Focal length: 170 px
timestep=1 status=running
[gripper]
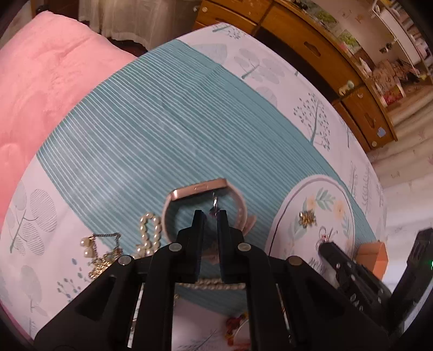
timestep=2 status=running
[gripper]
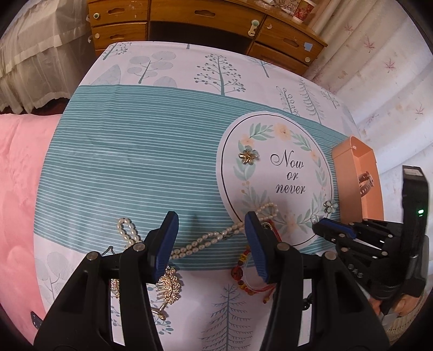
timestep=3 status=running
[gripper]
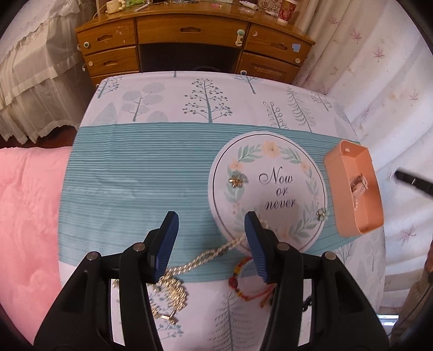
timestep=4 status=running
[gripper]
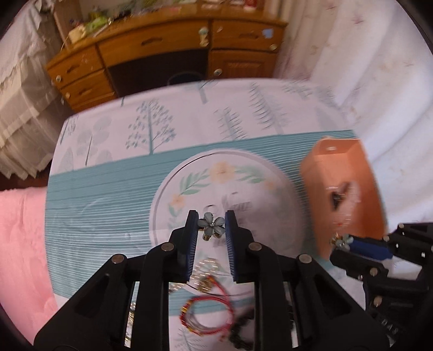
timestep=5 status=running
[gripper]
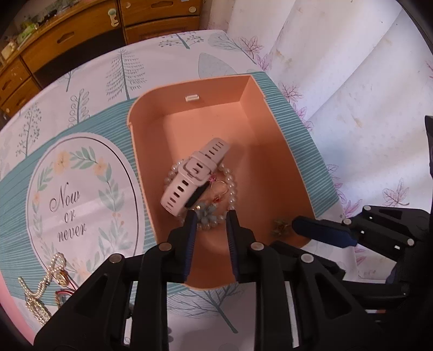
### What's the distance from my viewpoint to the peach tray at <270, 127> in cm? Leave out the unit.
15.6

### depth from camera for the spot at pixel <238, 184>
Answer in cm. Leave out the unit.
17.1

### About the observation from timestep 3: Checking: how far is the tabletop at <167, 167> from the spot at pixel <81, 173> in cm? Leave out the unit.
14.4

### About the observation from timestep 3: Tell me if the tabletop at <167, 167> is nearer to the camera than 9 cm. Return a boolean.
false

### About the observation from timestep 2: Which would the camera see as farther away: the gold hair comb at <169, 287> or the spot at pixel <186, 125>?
spot at pixel <186, 125>

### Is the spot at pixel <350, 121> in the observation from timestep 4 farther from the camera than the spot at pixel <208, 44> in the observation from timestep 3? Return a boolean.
false

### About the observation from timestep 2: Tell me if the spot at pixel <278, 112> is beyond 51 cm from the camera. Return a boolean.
false

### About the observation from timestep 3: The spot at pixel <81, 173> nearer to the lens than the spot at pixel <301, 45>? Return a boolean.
true

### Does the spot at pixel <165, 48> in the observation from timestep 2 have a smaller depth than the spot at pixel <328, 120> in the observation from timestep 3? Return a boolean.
true

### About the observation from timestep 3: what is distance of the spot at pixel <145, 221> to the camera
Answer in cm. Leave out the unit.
19.0

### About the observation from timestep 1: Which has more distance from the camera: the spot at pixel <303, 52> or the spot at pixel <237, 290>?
spot at pixel <303, 52>

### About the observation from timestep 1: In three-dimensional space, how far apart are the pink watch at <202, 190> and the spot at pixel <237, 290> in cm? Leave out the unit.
10.1

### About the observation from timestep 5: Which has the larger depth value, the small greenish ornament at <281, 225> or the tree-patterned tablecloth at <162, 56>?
tree-patterned tablecloth

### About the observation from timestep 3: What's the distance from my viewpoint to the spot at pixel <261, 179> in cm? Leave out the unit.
23.7

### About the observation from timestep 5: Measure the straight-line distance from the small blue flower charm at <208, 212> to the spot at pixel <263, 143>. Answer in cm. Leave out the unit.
9.6

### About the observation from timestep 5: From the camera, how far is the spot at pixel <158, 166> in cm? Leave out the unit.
16.1

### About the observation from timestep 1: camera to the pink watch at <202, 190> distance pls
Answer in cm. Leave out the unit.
12.4

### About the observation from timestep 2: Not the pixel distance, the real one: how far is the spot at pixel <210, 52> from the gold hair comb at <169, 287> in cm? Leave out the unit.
38.6

